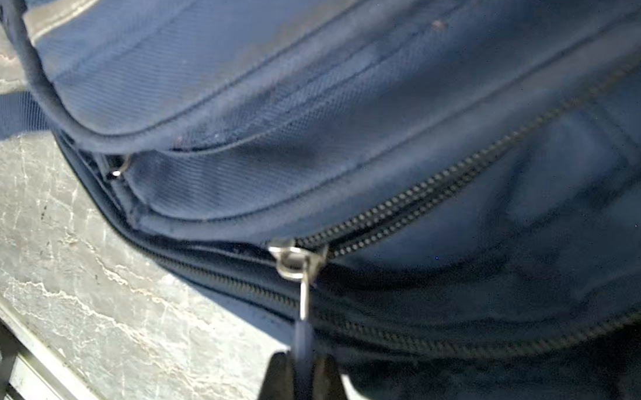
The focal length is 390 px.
Distance, the spot at [333, 199] to the spot at [224, 30]?
A: 46 mm
B: 30 mm
A
The spot at [333, 199] is less than 60 mm from camera, true?
A: No
B: Yes
A
Out of the spot at [253, 113] and the spot at [61, 202], which one is the farther away?
A: the spot at [61, 202]
B: the spot at [253, 113]
A
Give the depth of the spot at [92, 288] relative to the camera.
A: 344 mm
B: 150 mm
C: 227 mm
C
Distance of the spot at [221, 24] from the lens?
A: 137 mm
B: 87 mm
C: 217 mm
D: 344 mm
B
depth from camera for the spot at [224, 30]
A: 87 mm
B: 153 mm
A
what is distance between the spot at [234, 95] and the spot at [92, 288]
A: 28 mm
B: 189 mm
C: 53 mm
D: 100 mm
B
